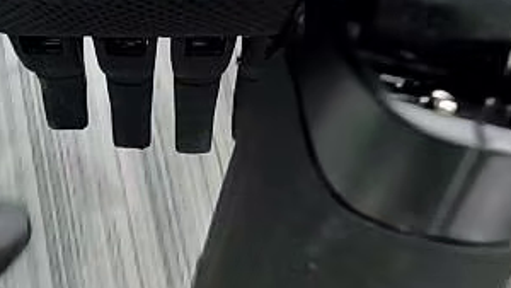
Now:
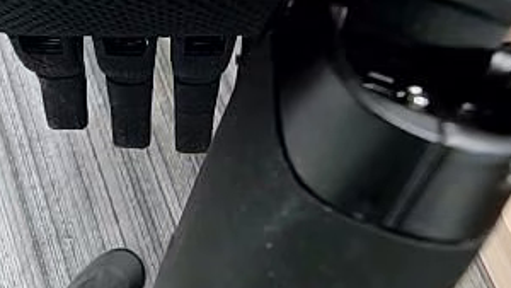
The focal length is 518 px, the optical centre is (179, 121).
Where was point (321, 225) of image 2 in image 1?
on the gripper
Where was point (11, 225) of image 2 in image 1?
hidden
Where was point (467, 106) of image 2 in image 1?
on the gripper
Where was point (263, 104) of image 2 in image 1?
on the gripper
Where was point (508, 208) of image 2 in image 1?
out of view
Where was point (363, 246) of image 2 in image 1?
on the gripper
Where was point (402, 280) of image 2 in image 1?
on the gripper
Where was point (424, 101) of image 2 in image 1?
on the gripper
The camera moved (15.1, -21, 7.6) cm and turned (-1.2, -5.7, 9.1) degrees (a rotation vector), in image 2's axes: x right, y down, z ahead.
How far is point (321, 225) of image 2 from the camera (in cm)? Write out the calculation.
Match in image 1: it moves with the camera, so can't triangulate
Depth by eye ≈ 6.2 cm
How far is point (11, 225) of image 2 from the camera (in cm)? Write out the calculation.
Match in image 1: hidden, so can't triangulate
Depth by eye ≈ 58.8 cm
